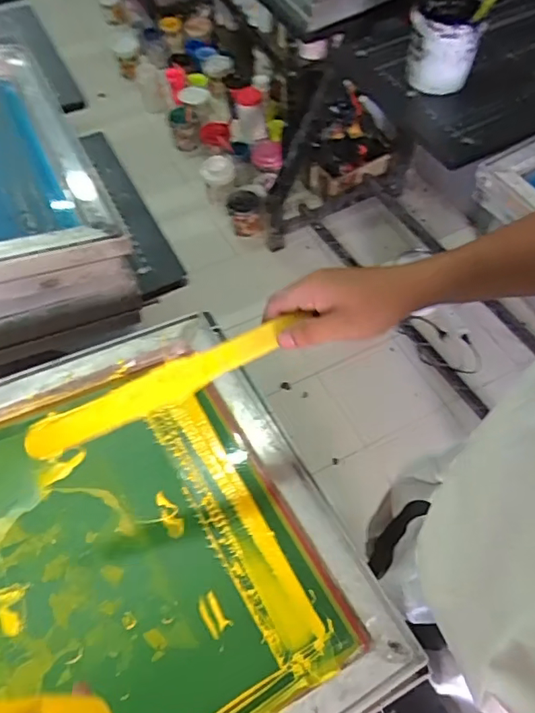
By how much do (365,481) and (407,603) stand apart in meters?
0.965

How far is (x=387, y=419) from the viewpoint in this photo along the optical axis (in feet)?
4.828

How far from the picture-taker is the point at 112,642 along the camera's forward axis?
0.443 meters

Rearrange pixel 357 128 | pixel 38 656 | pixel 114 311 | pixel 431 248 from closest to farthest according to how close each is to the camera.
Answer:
pixel 38 656 → pixel 114 311 → pixel 431 248 → pixel 357 128

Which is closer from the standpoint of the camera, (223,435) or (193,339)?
(223,435)

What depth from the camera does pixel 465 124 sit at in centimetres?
89.8

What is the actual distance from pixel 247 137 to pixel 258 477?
5.467 ft

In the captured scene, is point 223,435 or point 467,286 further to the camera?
point 223,435

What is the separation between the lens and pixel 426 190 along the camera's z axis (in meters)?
1.872

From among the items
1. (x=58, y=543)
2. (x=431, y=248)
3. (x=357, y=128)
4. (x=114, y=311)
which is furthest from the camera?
(x=357, y=128)

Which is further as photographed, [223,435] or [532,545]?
[223,435]

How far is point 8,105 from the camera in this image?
2.604 ft

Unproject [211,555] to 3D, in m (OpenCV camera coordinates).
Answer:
(-0.055, 0.202, 0.497)

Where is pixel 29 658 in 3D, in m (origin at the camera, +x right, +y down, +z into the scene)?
(-0.208, 0.266, 0.430)

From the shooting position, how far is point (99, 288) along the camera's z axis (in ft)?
2.194

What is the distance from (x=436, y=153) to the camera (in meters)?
0.881

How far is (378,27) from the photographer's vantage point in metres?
1.082

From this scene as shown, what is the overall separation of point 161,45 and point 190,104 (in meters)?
0.410

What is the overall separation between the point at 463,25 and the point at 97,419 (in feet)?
2.723

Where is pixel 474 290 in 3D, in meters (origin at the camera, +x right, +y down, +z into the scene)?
(0.180, -0.055, 0.443)

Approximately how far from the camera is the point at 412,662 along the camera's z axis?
42.8 centimetres

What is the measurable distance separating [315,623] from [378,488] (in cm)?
99.9

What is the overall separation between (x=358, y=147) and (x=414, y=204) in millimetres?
271
